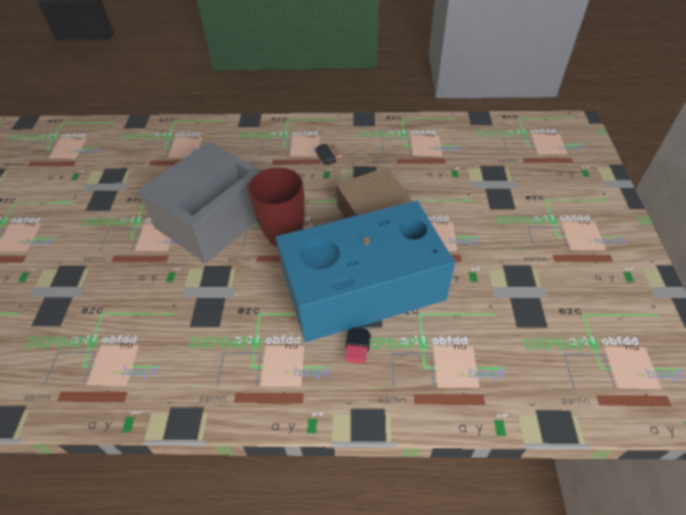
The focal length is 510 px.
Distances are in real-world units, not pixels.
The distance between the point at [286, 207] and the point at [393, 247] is 13.1 centimetres.
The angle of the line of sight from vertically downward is 39 deg.
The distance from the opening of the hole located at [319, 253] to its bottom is 1.1 centimetres.
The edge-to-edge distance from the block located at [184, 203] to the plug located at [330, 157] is 11.1 centimetres.
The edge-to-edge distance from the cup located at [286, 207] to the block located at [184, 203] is 1.2 centimetres.
